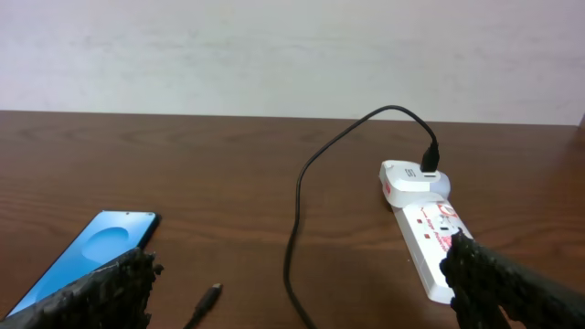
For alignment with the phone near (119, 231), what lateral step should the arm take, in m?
That's 0.186m to the left.
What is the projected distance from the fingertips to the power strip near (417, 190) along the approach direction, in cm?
About 21.4cm.
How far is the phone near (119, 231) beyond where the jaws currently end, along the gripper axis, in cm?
Around 18.6cm to go.
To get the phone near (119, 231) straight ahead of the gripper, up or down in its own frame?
The gripper should go down.
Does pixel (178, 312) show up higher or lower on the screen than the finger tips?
In the image, pixel (178, 312) appears lower than the finger tips.
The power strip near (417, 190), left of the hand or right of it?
Right for the power strip near (417, 190).
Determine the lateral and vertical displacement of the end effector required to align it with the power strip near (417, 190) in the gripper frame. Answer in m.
It's 0.139m to the right and 0.092m down.
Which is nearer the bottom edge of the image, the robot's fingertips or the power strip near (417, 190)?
The robot's fingertips are closer to the bottom edge than the power strip near (417, 190).
